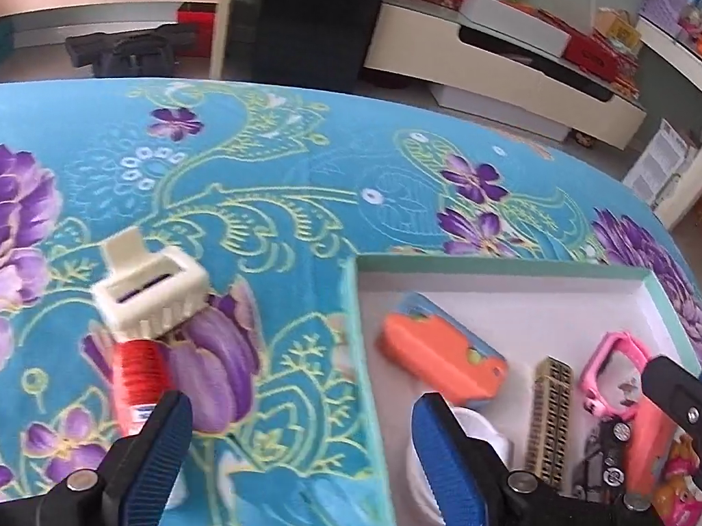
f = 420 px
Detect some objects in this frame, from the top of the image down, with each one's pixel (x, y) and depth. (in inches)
1. shallow white box: [490, 109]; 53.1 in
2. white plastic holder: [145, 294]; 7.2 in
3. pink plastic watch: [623, 343]; 8.6 in
4. white round container: [475, 425]; 7.0 in
5. black toy car: [600, 477]; 6.3 in

